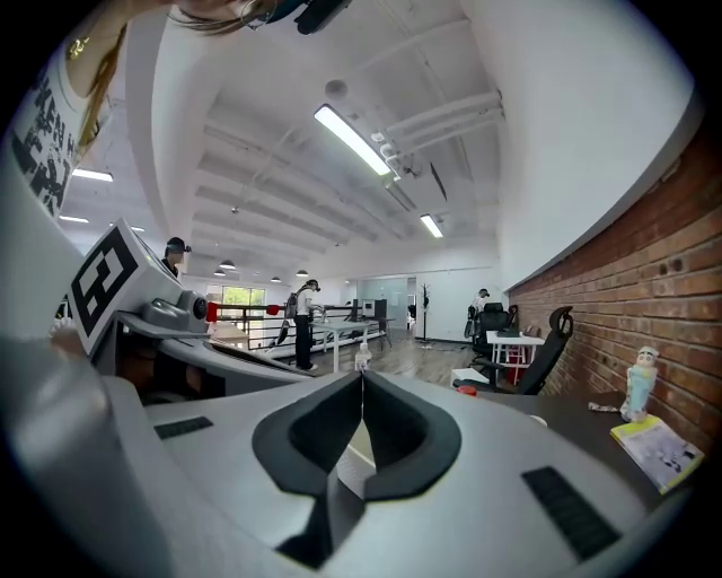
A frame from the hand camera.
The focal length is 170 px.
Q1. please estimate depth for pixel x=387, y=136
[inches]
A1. 54.5 inches.

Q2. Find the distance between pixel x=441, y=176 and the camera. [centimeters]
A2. 246.0 centimeters.

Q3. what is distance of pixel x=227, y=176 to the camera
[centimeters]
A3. 238.7 centimeters.

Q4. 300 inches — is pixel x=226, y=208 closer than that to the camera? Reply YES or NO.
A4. YES.

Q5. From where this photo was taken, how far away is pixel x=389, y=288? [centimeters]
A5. 573.9 centimeters.

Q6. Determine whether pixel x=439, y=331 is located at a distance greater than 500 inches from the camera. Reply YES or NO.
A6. NO.

